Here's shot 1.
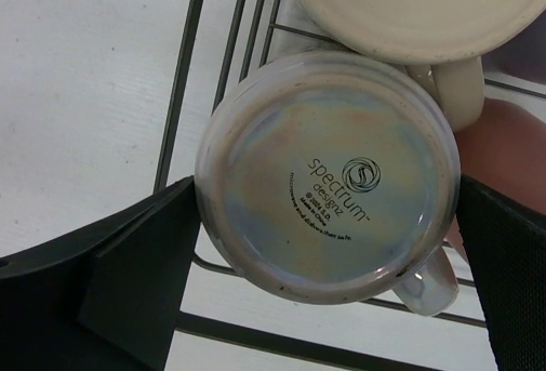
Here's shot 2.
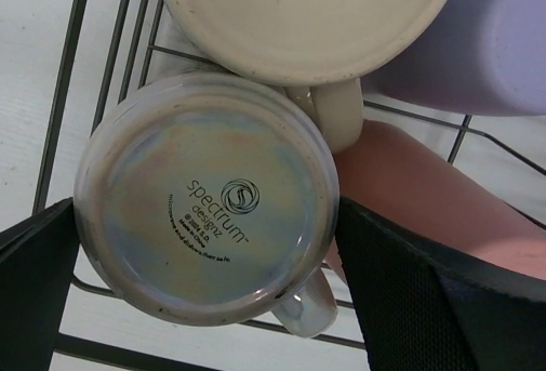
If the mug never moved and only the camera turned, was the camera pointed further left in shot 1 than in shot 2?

Yes

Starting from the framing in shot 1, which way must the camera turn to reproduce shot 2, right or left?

Right

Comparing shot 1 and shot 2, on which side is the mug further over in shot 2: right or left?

Left

